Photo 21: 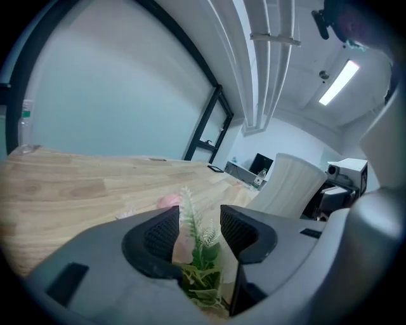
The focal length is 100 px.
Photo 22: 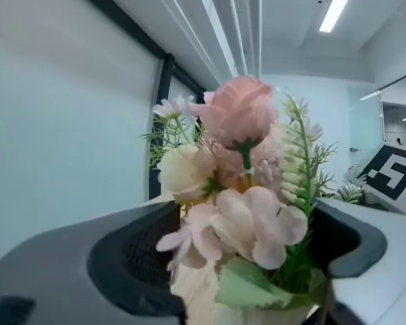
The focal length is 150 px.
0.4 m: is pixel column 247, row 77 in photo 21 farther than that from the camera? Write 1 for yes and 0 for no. 1
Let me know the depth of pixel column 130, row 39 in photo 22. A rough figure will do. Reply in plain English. That's 0.9 m.
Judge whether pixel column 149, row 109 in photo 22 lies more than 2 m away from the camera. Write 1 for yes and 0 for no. 0
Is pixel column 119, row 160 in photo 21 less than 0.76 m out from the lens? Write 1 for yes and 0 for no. 1
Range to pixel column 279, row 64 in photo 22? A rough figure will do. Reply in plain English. It's roughly 2.5 m from the lens.
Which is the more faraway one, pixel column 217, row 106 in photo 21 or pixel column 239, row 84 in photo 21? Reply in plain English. My answer is pixel column 217, row 106 in photo 21.
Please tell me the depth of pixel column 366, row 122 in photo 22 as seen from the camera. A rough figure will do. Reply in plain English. Its depth is about 1.9 m.
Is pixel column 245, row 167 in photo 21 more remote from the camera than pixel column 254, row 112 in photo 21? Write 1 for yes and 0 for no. 1
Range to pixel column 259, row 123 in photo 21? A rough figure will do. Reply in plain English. Estimated at 2.3 m.
